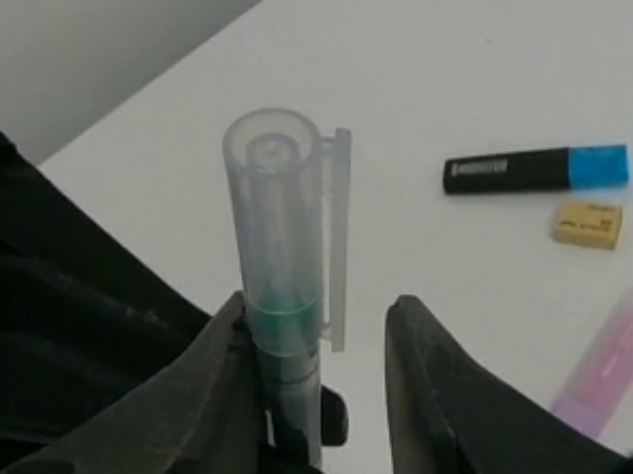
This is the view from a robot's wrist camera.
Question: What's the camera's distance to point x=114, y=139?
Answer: 62.6 centimeters

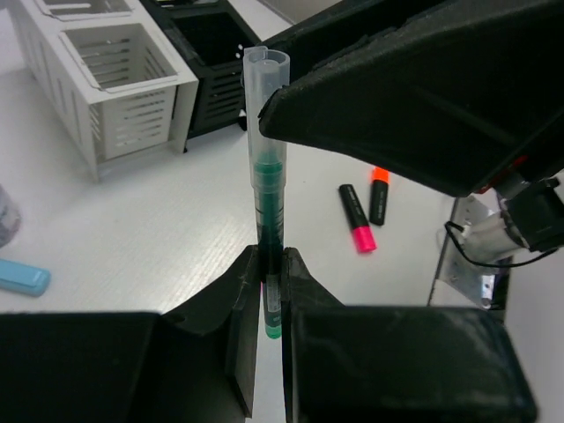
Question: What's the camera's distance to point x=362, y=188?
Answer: 53.6 centimeters

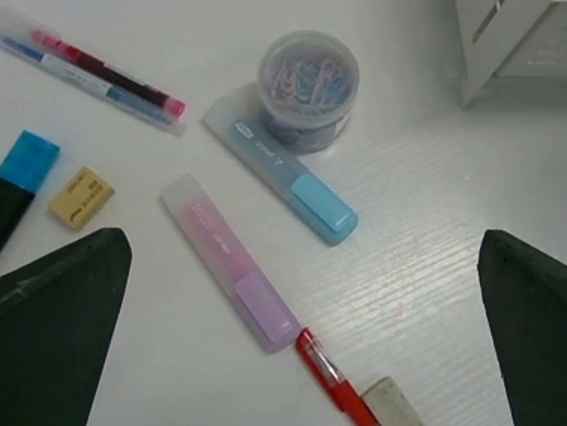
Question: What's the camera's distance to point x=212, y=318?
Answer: 34.9 centimeters

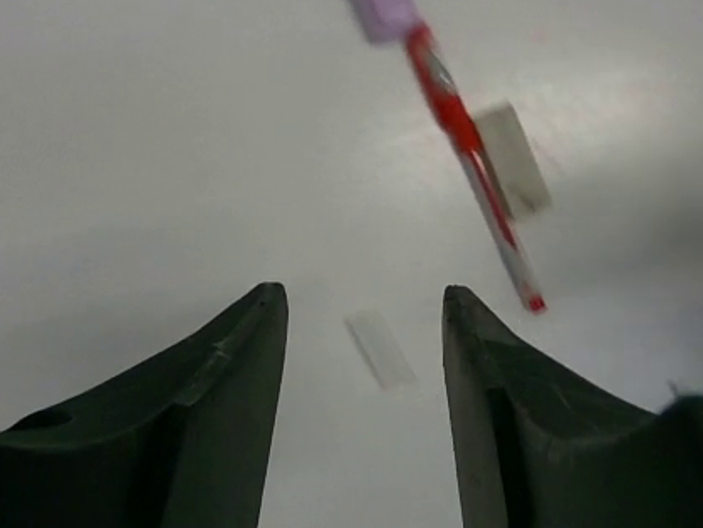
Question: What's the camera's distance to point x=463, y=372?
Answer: 10.5 centimeters

